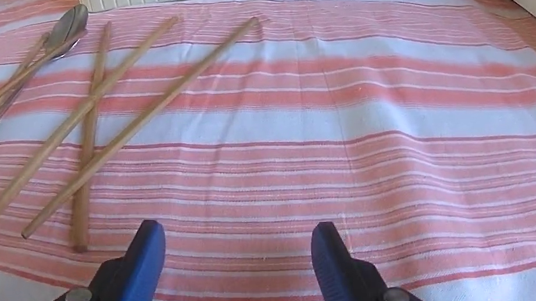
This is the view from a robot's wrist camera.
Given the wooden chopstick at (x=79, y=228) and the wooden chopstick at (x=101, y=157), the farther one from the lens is the wooden chopstick at (x=101, y=157).
